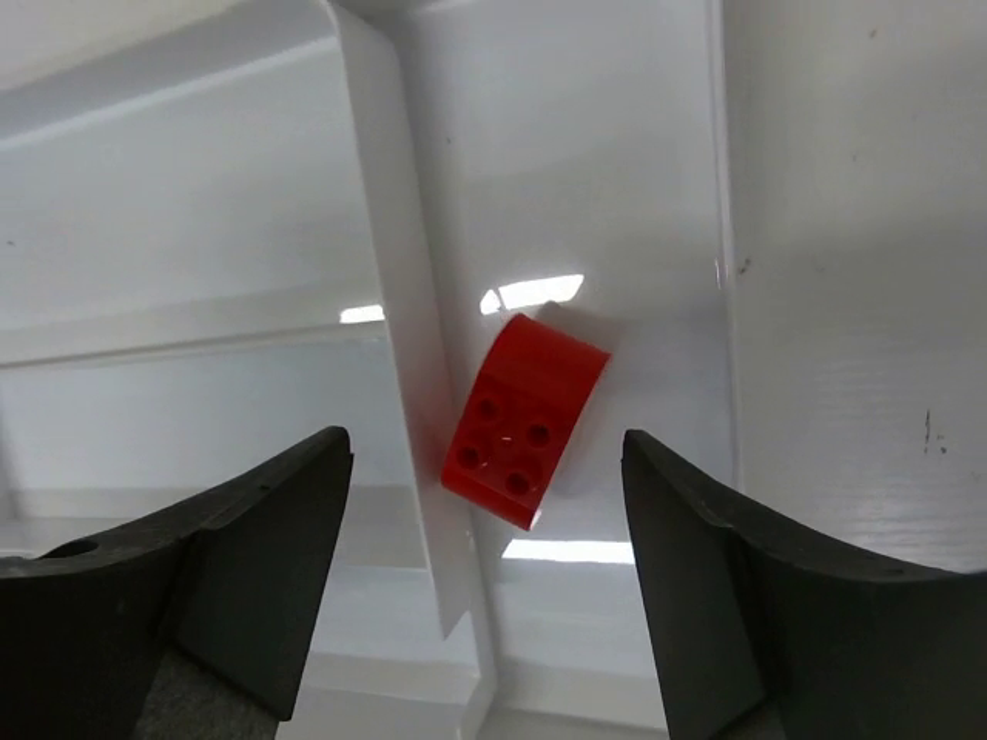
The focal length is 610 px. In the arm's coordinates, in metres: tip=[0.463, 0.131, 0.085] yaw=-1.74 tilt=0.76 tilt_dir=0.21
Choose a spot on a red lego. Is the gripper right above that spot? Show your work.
Red lego: at (540, 373)
Spot straight below the gripper: (517, 418)
Gap right in the image ≈ 0.006 m
Gap up in the image ≈ 0.012 m
Image right, in the arm's axes = (cos(yaw), sin(yaw)) = (cos(-1.74), sin(-1.74)) = (-0.168, -0.986)
Image up, in the arm's axes = (-sin(yaw), cos(yaw)) = (0.986, -0.168)
Move = gap right * image right + gap up * image up = 0.006 * (-0.168, -0.986) + 0.012 * (0.986, -0.168) = (0.011, -0.008) m
Goal = tip + move = (0.463, 0.131) + (0.011, -0.008) = (0.474, 0.123) m
Length of the move = sqrt(0.011^2 + (-0.008)^2) = 0.014 m
Lined up (within 0.02 m)? 0.014 < 0.02, so yes
